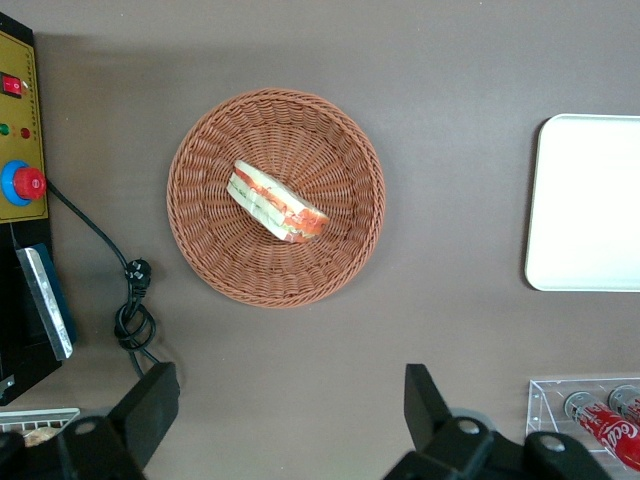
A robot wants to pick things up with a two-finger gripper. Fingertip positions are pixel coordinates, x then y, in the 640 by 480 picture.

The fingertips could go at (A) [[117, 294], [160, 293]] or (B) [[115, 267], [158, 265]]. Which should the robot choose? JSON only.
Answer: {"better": "A", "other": "off_balance"}

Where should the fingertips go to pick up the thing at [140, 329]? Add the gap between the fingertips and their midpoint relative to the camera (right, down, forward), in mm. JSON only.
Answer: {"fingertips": [[119, 286], [154, 304]], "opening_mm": 59, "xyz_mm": [-280, 76, 584]}

